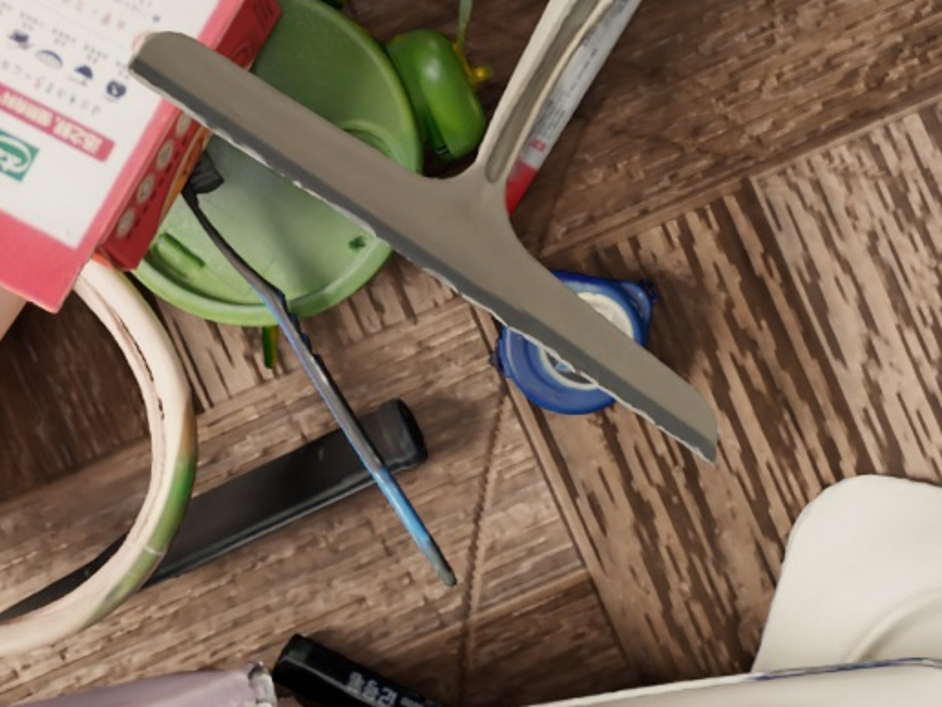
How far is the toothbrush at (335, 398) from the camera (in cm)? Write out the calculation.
Opposite edges: (198, 164), (445, 585)
True span across the line of sight ≈ 16.6 cm
Span in the image = sqrt((445 - 198)^2 + (585 - 164)^2) = 488 px
Focal length ≈ 1680 px
Distance from the camera = focal length * true span / span in the image = 1680 * 16.6 / 488 = 57.1 cm
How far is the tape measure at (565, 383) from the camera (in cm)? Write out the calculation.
Opposite edges: (496, 342), (646, 341)
True span across the line of sight ≈ 5.5 cm
Span in the image = sqrt((646 - 496)^2 + (342 - 341)^2) = 150 px
Distance from the camera = focal length * true span / span in the image = 1680 * 5.5 / 150 = 61.6 cm
